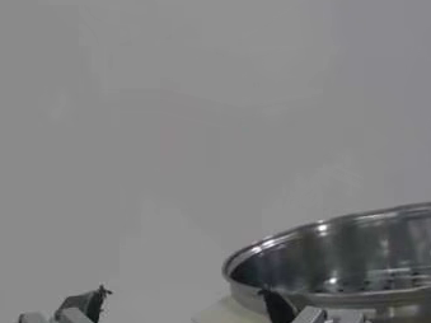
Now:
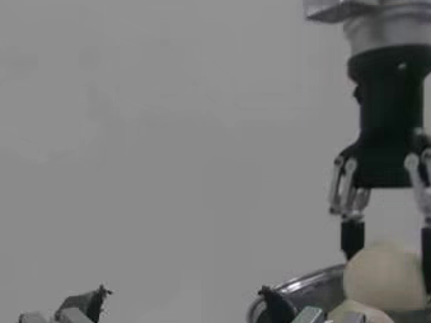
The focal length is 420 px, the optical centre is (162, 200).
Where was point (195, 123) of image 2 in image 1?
[175, 91]
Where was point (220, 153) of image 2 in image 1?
[200, 120]
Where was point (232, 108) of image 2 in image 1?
[211, 76]
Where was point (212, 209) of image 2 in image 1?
[192, 175]
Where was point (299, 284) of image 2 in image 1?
[273, 241]
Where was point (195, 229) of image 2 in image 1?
[175, 195]
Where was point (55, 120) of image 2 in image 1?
[35, 86]
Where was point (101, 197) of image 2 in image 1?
[82, 164]
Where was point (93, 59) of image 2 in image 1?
[73, 24]
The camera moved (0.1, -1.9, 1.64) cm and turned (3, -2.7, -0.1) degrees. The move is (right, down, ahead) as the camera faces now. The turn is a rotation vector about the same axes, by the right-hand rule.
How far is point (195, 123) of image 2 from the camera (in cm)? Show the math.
Match in image 1: (175, 91)
Lens distortion: small
Corrected for the turn = (175, 91) rotated by (-3, 2.7, 0.1) degrees = (195, 114)
Parallax in y = 114 - 123 = -9 px, too small to triangulate
Depth by eye ~ 67.2 cm
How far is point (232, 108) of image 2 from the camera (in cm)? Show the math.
Match in image 1: (211, 76)
Lens distortion: small
Corrected for the turn = (211, 76) rotated by (-3, 2.7, 0.1) degrees = (231, 99)
Parallax in y = 99 - 108 = -9 px, too small to triangulate
Depth by eye ~ 67.3 cm
